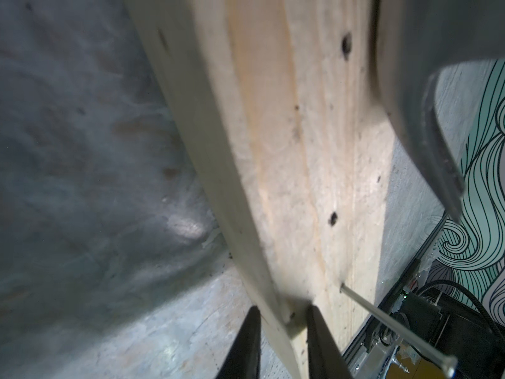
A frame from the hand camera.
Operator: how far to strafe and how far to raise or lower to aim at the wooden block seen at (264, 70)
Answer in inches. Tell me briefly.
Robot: 0.2 in left and 3.5 in up, roughly.
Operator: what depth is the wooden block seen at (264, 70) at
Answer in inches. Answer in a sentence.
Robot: That's 1.8 in.
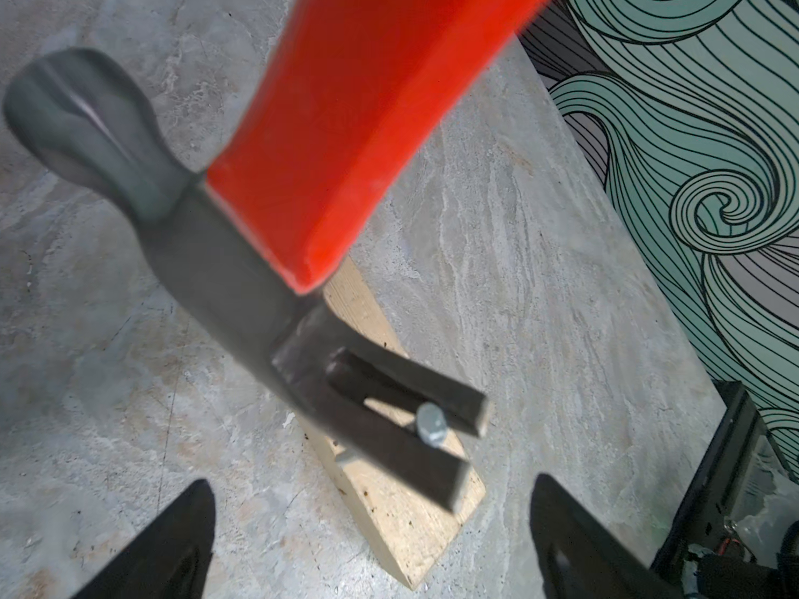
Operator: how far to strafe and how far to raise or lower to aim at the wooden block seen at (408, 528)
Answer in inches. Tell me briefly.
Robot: 0.9 in right and 5.3 in down, roughly.
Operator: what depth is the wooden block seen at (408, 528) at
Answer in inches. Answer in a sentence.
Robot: That's 8.6 in.
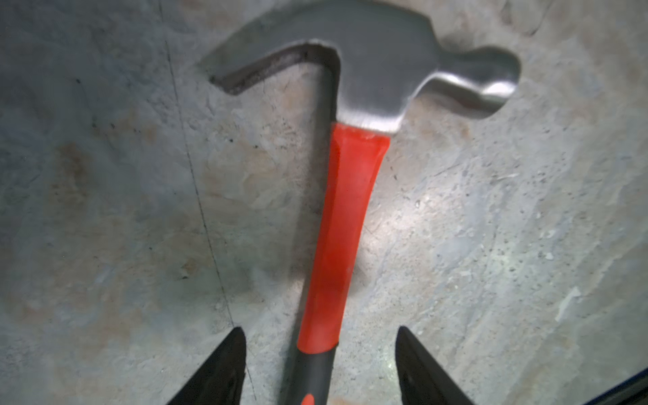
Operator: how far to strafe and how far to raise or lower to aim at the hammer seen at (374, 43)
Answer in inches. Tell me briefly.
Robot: 0.7 in right and 3.9 in up, roughly.
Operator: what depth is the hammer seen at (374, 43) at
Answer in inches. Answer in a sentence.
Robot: That's 3.1 in.
